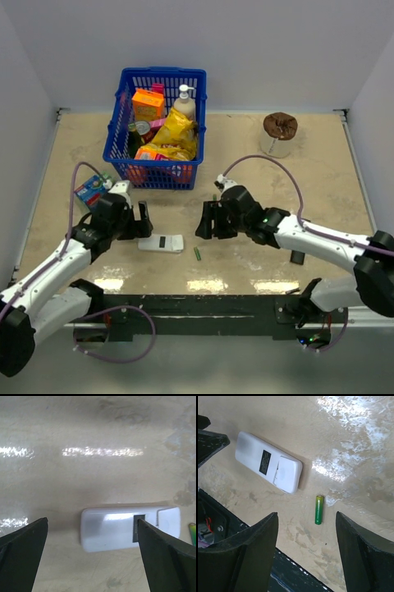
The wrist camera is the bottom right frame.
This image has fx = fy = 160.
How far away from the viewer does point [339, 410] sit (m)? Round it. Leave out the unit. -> 0.19
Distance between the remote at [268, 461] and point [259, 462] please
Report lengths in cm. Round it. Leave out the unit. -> 2
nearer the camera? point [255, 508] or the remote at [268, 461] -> remote at [268, 461]
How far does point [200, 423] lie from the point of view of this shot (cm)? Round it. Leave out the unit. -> 27
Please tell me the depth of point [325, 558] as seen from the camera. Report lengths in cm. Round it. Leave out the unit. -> 25
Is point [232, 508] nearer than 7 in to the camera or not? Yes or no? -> No.
